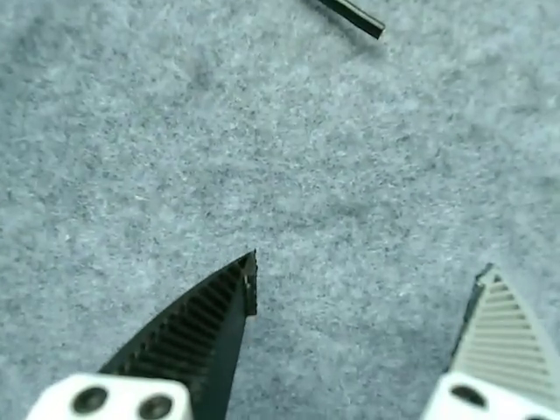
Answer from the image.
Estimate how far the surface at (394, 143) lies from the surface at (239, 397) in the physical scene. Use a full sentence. The vector from the surface at (239, 397) to the surface at (394, 143) has a length of 10.7 cm.
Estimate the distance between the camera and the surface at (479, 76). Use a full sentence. The surface at (479, 76) sits 11.8 cm from the camera.
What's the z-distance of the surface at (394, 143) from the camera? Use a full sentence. The distance between the lens and the surface at (394, 143) is 12.3 cm.
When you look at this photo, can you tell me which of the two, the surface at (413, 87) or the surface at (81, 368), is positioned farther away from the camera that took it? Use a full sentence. From the camera's viewpoint, the farther of the surface at (413, 87) and the surface at (81, 368) is the surface at (81, 368).
